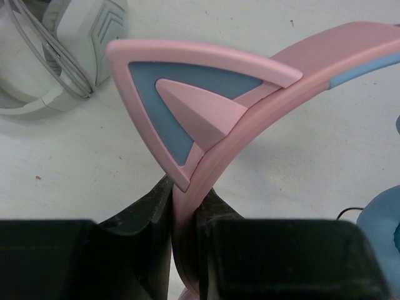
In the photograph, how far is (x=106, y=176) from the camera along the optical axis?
1.040 ft

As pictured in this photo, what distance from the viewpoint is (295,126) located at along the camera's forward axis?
0.342 m

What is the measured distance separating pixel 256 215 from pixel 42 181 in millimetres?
282

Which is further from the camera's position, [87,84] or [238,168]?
[238,168]

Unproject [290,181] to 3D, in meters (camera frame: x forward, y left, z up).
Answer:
(0.336, -0.131, -0.041)

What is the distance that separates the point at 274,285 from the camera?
2.9 cm

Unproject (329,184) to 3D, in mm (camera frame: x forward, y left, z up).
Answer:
(340, -187, -44)

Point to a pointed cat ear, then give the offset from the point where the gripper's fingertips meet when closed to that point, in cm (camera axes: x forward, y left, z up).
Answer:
(187,94), offset (-7.6, -0.3, 3.4)

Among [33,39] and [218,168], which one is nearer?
[218,168]

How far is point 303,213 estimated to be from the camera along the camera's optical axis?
33.4 centimetres

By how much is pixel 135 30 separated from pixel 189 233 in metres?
0.319

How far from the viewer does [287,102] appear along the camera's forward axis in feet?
0.230

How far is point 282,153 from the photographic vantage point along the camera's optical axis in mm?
338

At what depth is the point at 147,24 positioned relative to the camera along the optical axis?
336 mm

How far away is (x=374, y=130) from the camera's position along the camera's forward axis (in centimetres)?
35.1

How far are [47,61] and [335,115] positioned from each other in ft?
1.208

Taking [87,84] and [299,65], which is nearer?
[299,65]

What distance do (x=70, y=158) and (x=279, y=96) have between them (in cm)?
30.8
